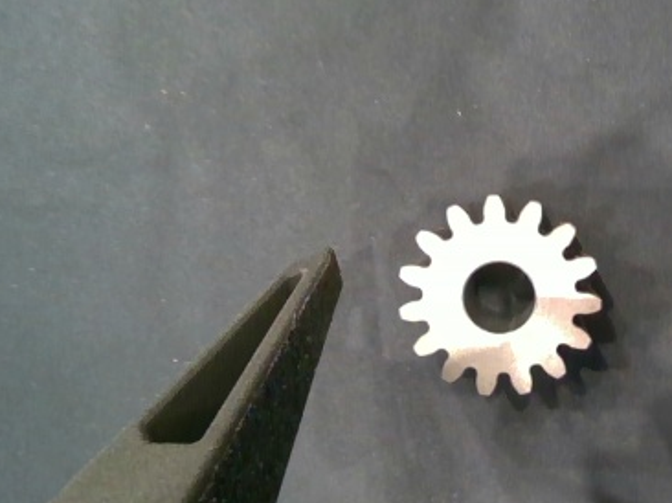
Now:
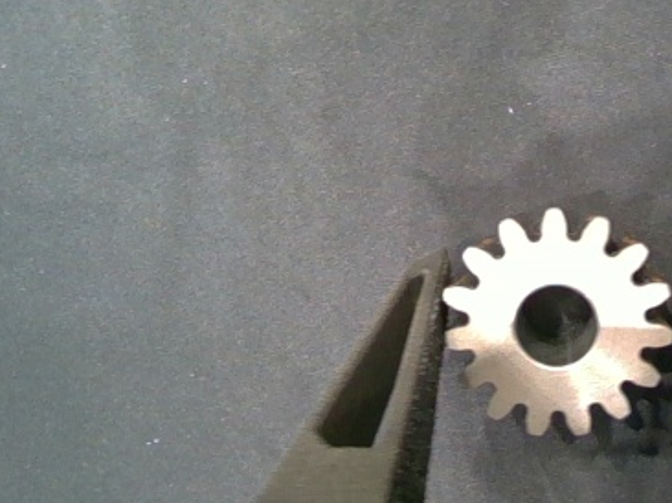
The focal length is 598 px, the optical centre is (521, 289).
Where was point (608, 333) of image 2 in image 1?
[544, 302]
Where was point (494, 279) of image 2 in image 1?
[444, 258]
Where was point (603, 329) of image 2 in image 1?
[539, 299]
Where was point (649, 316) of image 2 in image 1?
[579, 287]
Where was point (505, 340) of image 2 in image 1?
[456, 311]
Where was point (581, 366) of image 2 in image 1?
[521, 332]
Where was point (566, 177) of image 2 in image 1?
[510, 170]
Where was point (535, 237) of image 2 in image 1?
[478, 220]
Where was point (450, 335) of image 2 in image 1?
[405, 309]
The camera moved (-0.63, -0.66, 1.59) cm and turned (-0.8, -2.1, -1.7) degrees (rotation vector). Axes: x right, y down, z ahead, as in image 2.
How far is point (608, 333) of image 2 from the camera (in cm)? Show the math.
Match in image 1: (544, 302)
Lens distortion: small
With the camera's turn undone = (544, 302) rotated by (0.8, 2.1, 1.7) degrees = (566, 295)
Shift in x = 566 - 608 = -42 px
Pixels from centre = 566 - 521 = 45 px
Depth = (focal length × move right - pixels from centre × move ahead) / shift = (598 × (-0.63) - 45 × 1.59) / (-42) = (-376.74 - 71.55) / (-42) = -448.29 / (-42) = 10.7 cm
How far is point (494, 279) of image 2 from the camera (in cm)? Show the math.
Match in image 1: (444, 258)
Lens distortion: small
With the camera's turn undone = (444, 258) rotated by (0.8, 2.1, 1.7) degrees = (467, 248)
Shift in y = 248 - 279 = -31 px
Pixels from centre = 248 - 289 = -41 px
Depth = (focal length × move down - pixels from centre × move ahead) / shift = (598 × (-0.66) - (-41) × 1.59) / (-31) = (-394.68 - (-65.19)) / (-31) = -329.49 / (-31) = 10.6 cm
